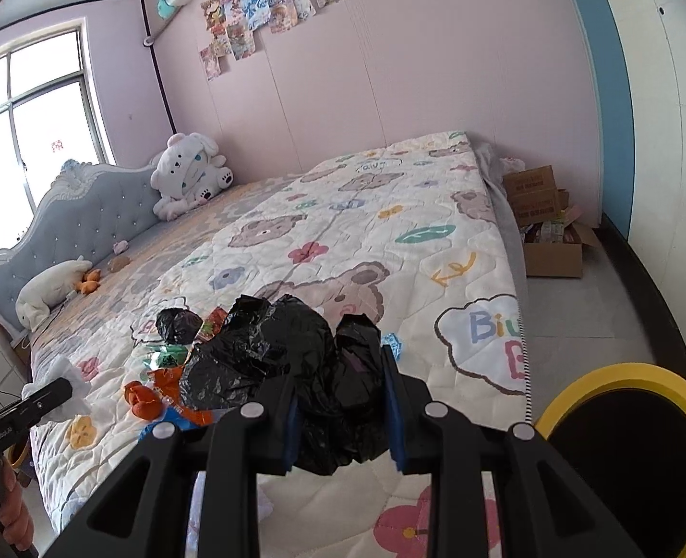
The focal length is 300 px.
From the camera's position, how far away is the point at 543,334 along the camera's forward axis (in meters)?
0.892

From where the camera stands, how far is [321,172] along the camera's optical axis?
55.96 inches

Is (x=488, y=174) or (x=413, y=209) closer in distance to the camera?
(x=413, y=209)

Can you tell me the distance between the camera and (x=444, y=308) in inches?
12.86

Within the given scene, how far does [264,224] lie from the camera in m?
0.855

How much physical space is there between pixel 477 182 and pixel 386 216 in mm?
294

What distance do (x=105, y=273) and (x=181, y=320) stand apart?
1.307 metres

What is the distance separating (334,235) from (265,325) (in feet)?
1.659

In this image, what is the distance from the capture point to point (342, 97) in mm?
1455

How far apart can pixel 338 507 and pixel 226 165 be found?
7.778 ft

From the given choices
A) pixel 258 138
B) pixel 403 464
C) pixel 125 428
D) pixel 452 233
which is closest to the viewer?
pixel 403 464

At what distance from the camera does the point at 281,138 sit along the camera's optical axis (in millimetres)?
1769

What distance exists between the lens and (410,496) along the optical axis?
163mm

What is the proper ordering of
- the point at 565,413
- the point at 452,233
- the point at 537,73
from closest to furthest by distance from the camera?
the point at 565,413 < the point at 452,233 < the point at 537,73

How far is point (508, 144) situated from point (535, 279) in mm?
696

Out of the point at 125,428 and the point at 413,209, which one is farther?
the point at 413,209

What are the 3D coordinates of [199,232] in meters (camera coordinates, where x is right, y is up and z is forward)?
(-0.650, 0.211, 1.213)

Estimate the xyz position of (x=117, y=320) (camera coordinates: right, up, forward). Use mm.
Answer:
(-545, -101, 554)

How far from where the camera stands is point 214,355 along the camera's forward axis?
0.142 m

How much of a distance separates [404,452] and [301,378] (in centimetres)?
5.2

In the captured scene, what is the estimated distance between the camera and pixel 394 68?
1.244 metres

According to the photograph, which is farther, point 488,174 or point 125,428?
point 488,174

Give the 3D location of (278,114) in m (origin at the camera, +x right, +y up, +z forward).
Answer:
(-0.422, 1.066, 1.673)
